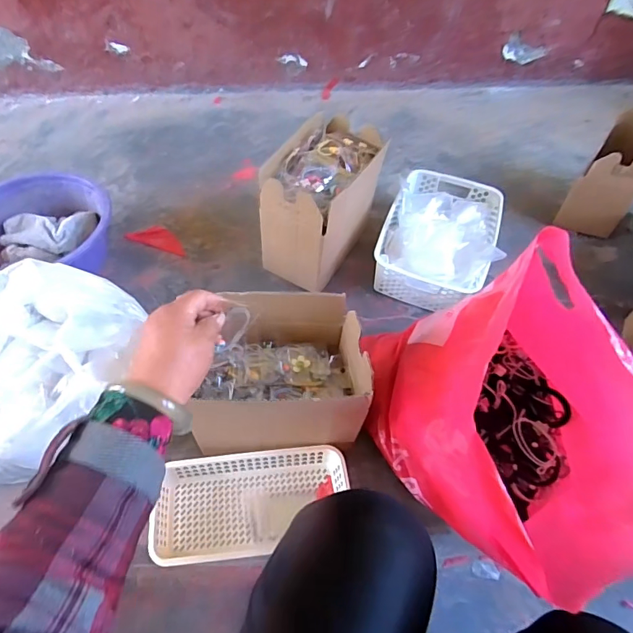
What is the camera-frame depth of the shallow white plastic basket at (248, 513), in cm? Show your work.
Opposite edges: (153, 509), (350, 488)
Real size across the line of sight: about 27.5 cm
Size in pixels = sqrt((350 - 153)^2 + (509 - 488)^2) = 198 px
Focal length: about 440 px
Depth = focal length * real size / size in pixels = 440 * 27.5 / 198 = 61.1 cm
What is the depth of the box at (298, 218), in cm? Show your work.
Opposite edges: (344, 116), (273, 274)
Real size across the line of sight: about 32.3 cm
Size in pixels = sqrt((344 - 273)^2 + (274 - 116)^2) = 173 px
Depth = focal length * real size / size in pixels = 440 * 32.3 / 173 = 82.2 cm
